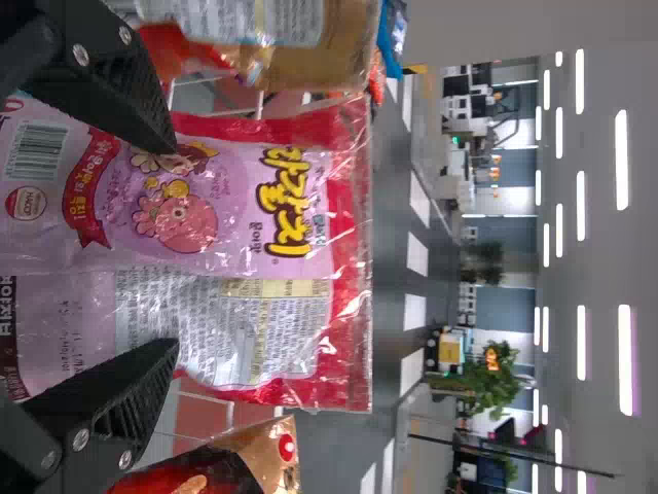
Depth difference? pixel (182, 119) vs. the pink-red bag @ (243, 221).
about 1.1 in
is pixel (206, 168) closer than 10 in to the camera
yes
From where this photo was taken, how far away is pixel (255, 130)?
about 9.2 in
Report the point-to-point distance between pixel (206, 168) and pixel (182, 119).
about 1.9 in
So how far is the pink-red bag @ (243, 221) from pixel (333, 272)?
about 2.1 in
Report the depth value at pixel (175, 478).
about 7.8 in
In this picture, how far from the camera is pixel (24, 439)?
about 3.4 in
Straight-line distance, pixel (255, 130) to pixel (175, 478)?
about 7.4 in
